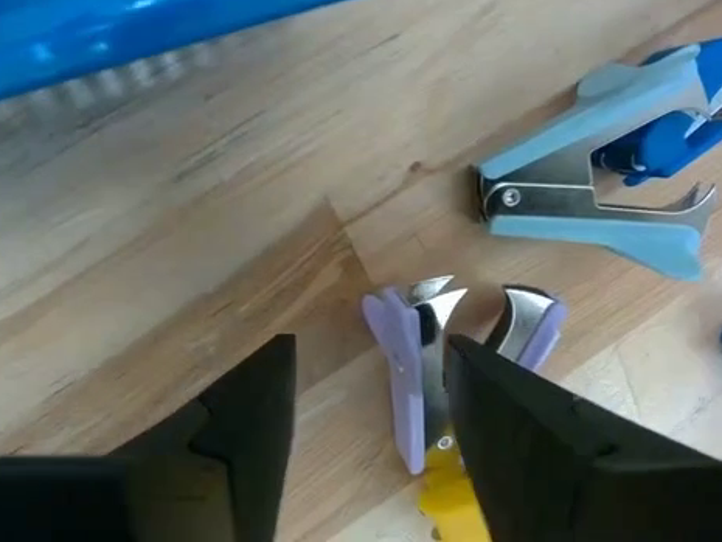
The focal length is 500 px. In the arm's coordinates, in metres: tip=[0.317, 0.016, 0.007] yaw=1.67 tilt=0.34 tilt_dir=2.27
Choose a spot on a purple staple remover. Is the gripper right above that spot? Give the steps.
Purple staple remover: at (406, 426)
Going straight down, the gripper lands at: (346, 330)
Error right in the picture ≈ 0.012 m
Error up in the picture ≈ -0.022 m
Picture right, in the arm's axes = (cos(yaw), sin(yaw)) = (cos(1.67), sin(1.67)) = (-0.099, 0.995)
Picture up, in the arm's axes = (-sin(yaw), cos(yaw)) = (-0.995, -0.099)
Move = error right × picture right + error up × picture up = 0.012 × (-0.099, 0.995) + (-0.022) × (-0.995, -0.099) = (0.021, 0.014) m
Target = tip + move = (0.317, 0.016) + (0.021, 0.014) = (0.338, 0.030) m
Distance to move = √(0.021² + 0.014²) = 0.025 m
Lined up (within 0.02 m)? 0.025 ≥ 0.02, so no
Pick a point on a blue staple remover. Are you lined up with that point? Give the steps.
Blue staple remover: at (620, 216)
Going straight down, the gripper lands at: (346, 330)
Error right in the picture ≈ 0.061 m
Error up in the picture ≈ 0.029 m
Picture right, in the arm's axes = (cos(yaw), sin(yaw)) = (cos(1.67), sin(1.67)) = (-0.099, 0.995)
Picture up, in the arm's axes = (-sin(yaw), cos(yaw)) = (-0.995, -0.099)
Move = error right × picture right + error up × picture up = 0.061 × (-0.099, 0.995) + 0.029 × (-0.995, -0.099) = (-0.035, 0.058) m
Target = tip + move = (0.317, 0.016) + (-0.035, 0.058) = (0.282, 0.074) m
Distance to move = √((-0.035)² + 0.058²) = 0.068 m
Lined up (within 0.02 m)? 0.068 ≥ 0.02, so no
